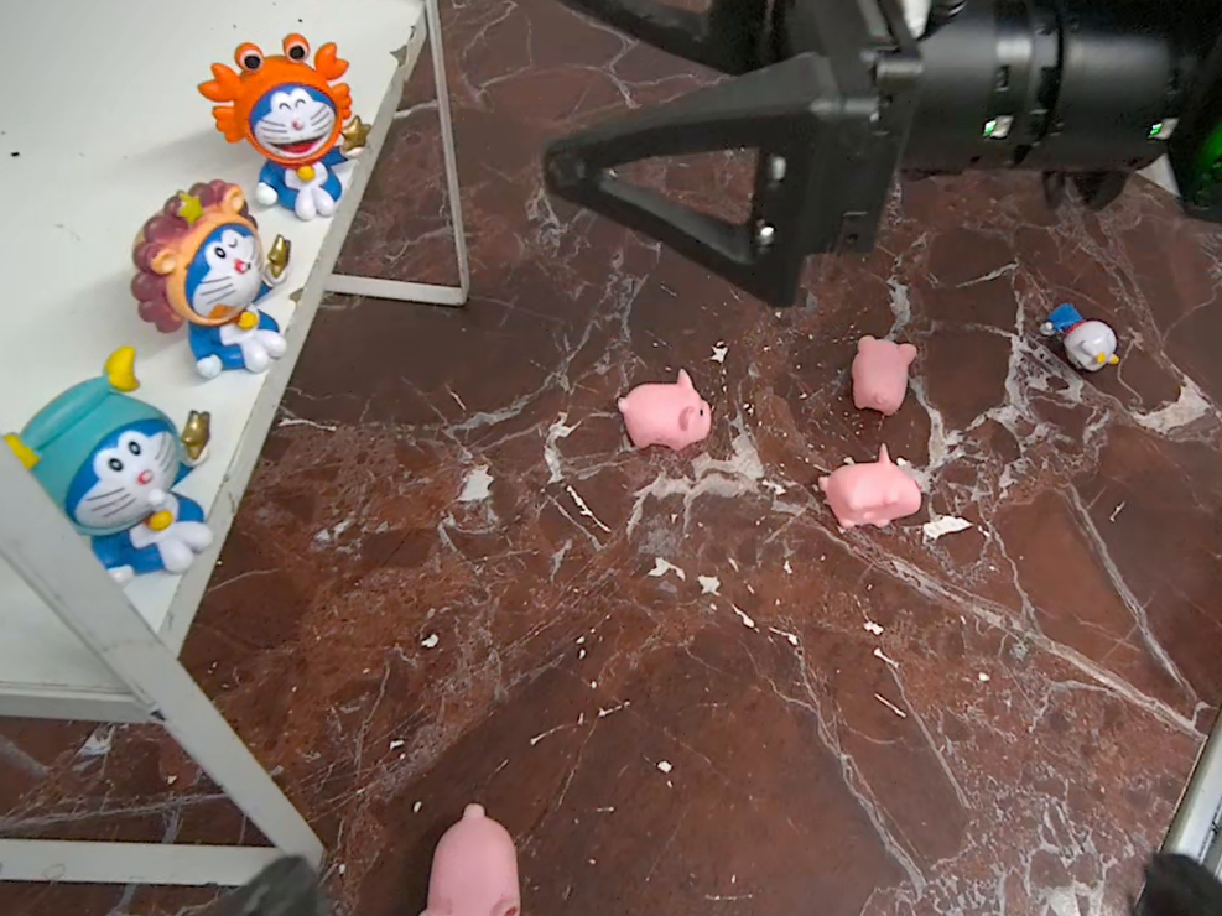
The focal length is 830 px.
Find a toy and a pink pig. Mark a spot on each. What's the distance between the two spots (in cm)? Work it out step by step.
Toy: at (469, 898), depth ≈ 29.0 cm
Pink pig: at (667, 417), depth ≈ 43.3 cm
Difference in the image plane ≈ 16.8 cm
Depth difference = 43.3 − 29.0 = 14.3 cm
Distance = √(difference in the image plane² + depth difference²) = √(16.8² + 14.3²) = 22.1 cm
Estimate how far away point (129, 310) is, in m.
0.241
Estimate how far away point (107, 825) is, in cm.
30.8
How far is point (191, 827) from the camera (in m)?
0.312
